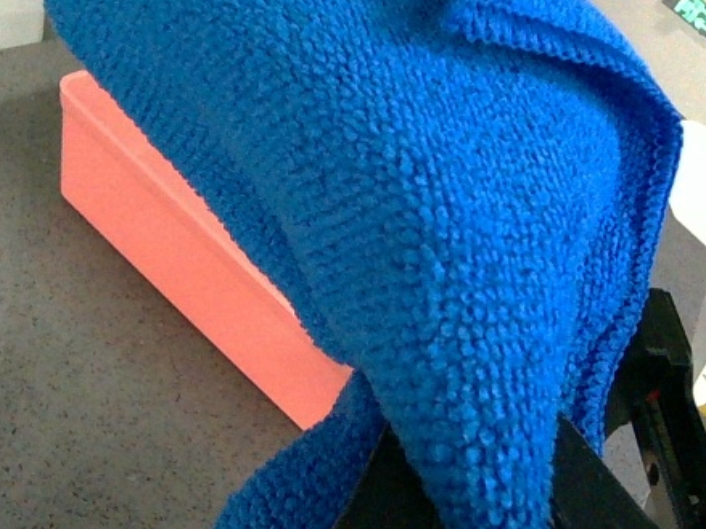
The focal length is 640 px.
Please determine how far apart the towel seen at (372, 166) and the point at (116, 172) are. roughly 386 millimetres
In terms of depth, which comes first from the camera: the point at (147, 505) or the towel seen at (372, 166)? The closer one is the towel seen at (372, 166).
From this vantage point, how far off is the point at (116, 172)? About 427 millimetres from the camera.
Depth estimate for the point at (566, 45), please. Close to 99 millimetres.
Give me the range from the camera to the point at (476, 60). Estimated at 95 millimetres.
